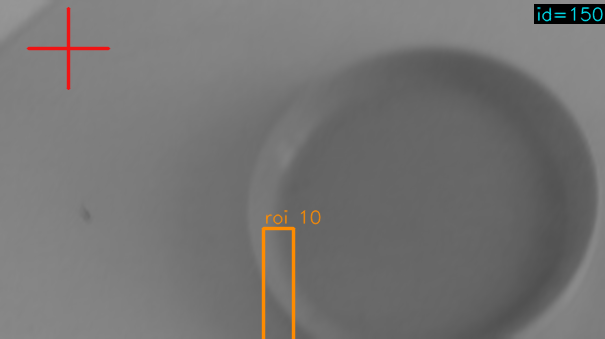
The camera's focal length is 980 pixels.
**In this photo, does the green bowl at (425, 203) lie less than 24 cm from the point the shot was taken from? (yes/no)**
No

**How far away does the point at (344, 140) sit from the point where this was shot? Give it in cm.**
58.2 cm

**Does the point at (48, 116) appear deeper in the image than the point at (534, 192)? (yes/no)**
Yes

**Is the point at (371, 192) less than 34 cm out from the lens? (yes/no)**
No

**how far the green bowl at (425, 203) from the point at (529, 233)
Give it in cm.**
6.2 cm

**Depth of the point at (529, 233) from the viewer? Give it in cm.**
51.9 cm

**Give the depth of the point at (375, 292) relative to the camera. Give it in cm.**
52.1 cm

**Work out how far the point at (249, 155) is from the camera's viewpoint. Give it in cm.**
60.1 cm

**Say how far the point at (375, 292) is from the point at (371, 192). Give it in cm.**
6.6 cm

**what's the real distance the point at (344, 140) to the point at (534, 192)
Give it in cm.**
11.6 cm

